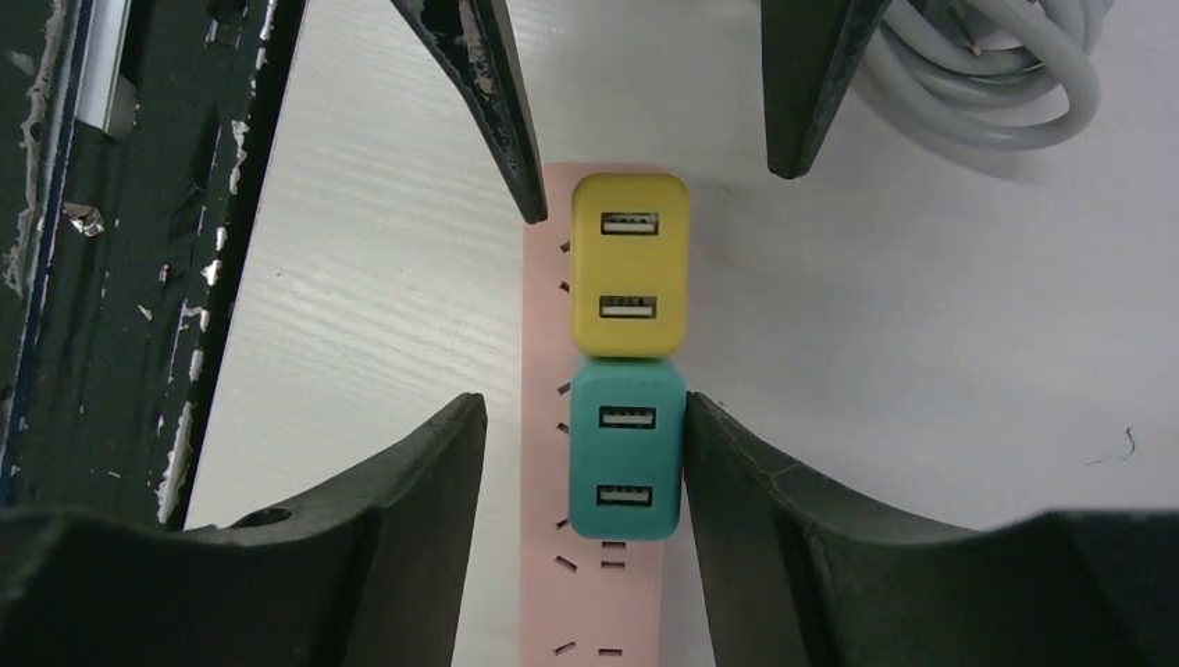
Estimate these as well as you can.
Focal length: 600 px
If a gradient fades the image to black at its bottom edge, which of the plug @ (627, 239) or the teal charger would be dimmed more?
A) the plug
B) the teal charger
B

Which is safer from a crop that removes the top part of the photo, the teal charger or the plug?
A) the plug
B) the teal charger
B

